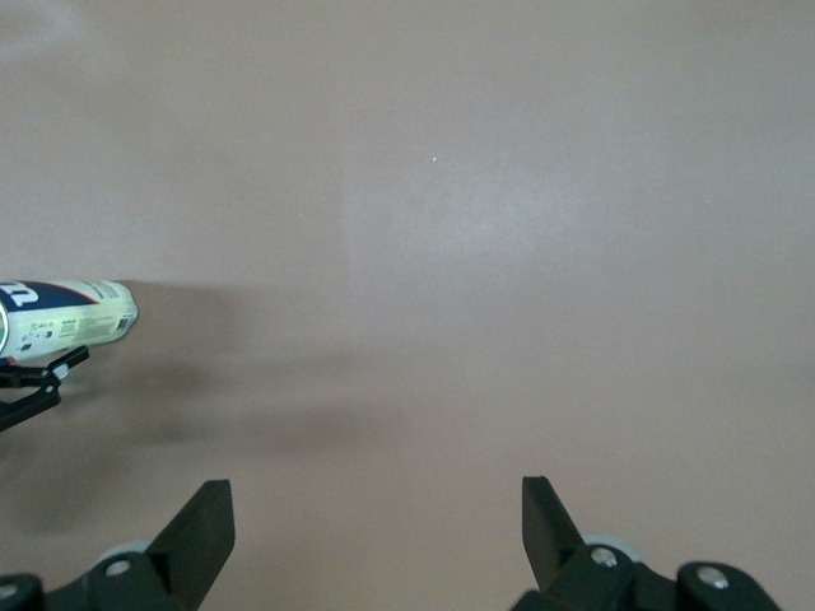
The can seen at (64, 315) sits 44.4 centimeters from the gripper's fingertips.
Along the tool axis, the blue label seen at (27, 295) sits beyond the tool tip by 27.5 centimeters.
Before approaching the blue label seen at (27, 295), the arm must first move 32.4 centimeters left and 3.9 centimeters up.
